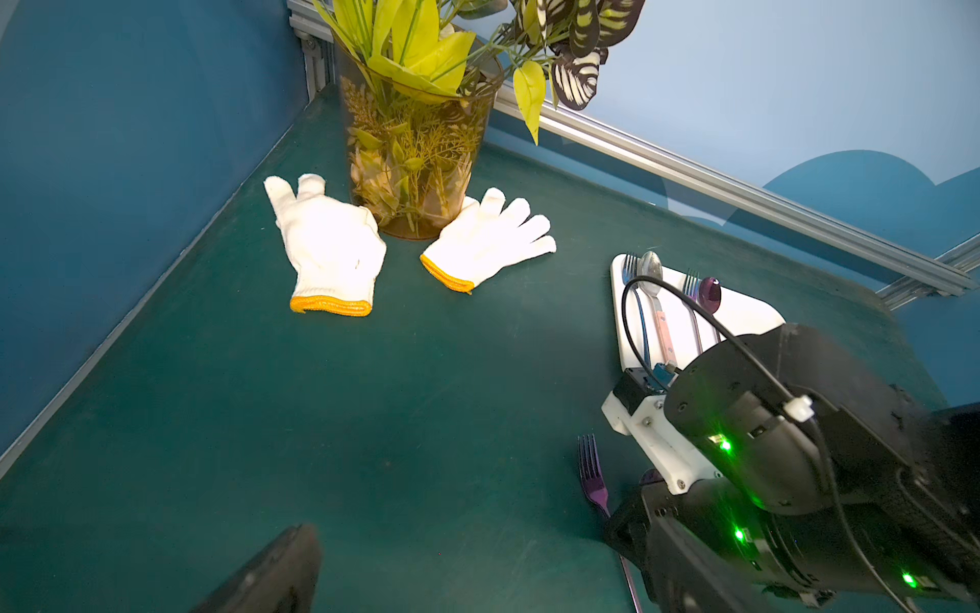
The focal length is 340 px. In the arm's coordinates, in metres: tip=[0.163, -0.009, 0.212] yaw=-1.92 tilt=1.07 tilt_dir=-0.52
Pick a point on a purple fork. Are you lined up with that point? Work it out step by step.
Purple fork: at (590, 473)
Going straight down, the gripper lands at: (409, 543)
Offset right in the image ≈ 0.162 m
Offset up in the image ≈ 0.052 m
Image right, in the arm's axes = (cos(yaw), sin(yaw)) = (cos(-1.92), sin(-1.92)) = (-0.342, -0.940)
Image up, in the arm's axes = (-sin(yaw), cos(yaw)) = (0.940, -0.342)
Move = offset right × image right + offset up × image up = 0.162 × (-0.342, -0.940) + 0.052 × (0.940, -0.342) = (-0.007, -0.170) m
Goal = tip + move = (0.163, -0.009) + (-0.007, -0.170) = (0.156, -0.179) m
Length of the move = √((-0.007)² + (-0.170)²) = 0.170 m
Lined up (within 0.02 m)? 0.170 ≥ 0.02, so no
